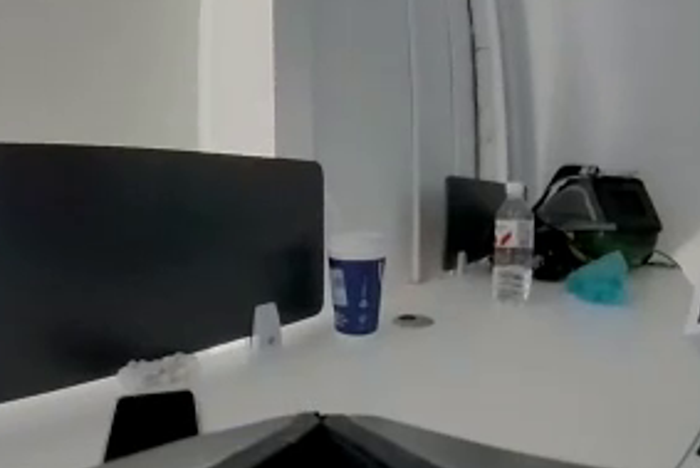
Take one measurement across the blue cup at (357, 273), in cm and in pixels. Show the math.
Physical size ≈ 13.8 cm
Edge pixels: (357, 234), (357, 335)
Size in the image = 335 - 234 = 101 px
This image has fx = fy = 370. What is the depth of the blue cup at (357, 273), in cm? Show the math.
Depth = focal length * physical size / size in the image = 370 * 13.8 / 101 = 50.6 cm
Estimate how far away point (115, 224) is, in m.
0.34
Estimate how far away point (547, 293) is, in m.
0.72
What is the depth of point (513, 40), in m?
1.49
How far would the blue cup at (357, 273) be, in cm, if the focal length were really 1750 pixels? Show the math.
Depth = focal length * physical size / size in the image = 1750 * 13.8 / 101 = 239.1 cm
